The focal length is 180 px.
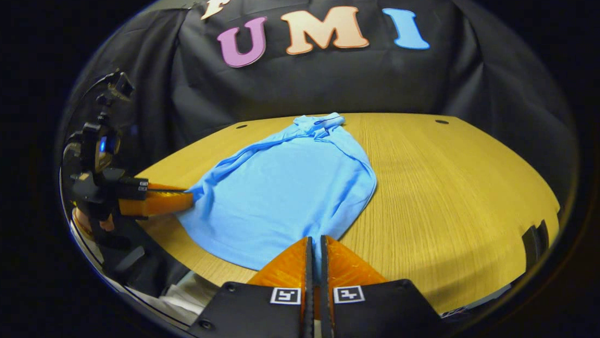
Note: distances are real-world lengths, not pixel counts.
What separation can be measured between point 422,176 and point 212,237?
29.4cm

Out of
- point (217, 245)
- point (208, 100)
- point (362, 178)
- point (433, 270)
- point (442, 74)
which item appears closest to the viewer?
point (433, 270)

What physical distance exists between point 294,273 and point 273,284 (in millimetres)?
18

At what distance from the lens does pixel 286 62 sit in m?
0.656

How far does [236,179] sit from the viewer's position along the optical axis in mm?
280

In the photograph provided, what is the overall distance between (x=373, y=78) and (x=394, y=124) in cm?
31.7

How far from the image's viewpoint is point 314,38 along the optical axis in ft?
1.845

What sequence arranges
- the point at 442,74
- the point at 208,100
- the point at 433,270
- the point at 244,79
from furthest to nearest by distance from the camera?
1. the point at 208,100
2. the point at 244,79
3. the point at 442,74
4. the point at 433,270

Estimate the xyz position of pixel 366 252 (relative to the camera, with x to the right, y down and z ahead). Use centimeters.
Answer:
(5.7, 8.4, 12.9)

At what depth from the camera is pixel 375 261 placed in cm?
11.8

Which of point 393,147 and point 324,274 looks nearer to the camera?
point 324,274

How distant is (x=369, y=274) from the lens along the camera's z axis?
8.1 cm

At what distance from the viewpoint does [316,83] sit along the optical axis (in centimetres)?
69.2

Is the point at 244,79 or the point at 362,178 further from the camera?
the point at 244,79

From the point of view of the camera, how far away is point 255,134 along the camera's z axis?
556mm

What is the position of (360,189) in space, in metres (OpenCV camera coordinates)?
(0.076, 0.030, 0.209)

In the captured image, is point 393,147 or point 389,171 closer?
point 389,171

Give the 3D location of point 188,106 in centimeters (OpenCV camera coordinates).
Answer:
(-70.6, -42.6, 85.4)

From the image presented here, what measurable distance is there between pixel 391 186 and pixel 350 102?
0.626 meters

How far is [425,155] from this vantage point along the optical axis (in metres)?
0.260

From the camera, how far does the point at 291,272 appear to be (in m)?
0.091

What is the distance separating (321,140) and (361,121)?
24.8 cm

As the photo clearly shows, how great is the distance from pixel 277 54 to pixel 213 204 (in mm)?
772
